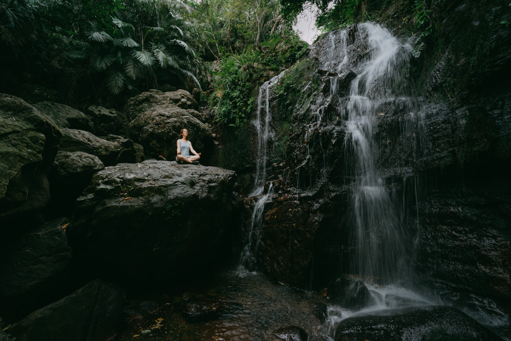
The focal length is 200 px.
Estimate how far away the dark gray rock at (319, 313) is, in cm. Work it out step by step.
Edges: (321, 303), (321, 323)
Actual size: about 35.0 cm
Apparent size = 323 - 303 = 20 px
Depth = focal length * actual size / apparent size = 200 * 35.0 / 20 = 350.0 cm
